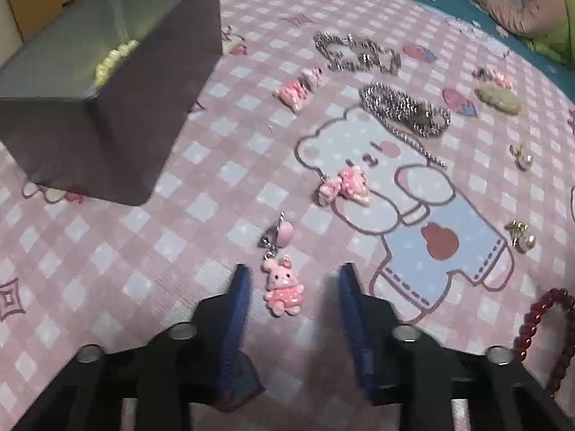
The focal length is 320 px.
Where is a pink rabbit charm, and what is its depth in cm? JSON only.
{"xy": [285, 293], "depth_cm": 12.6}
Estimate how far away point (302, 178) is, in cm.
16.1
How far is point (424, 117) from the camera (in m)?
0.197
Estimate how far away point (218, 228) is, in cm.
14.1
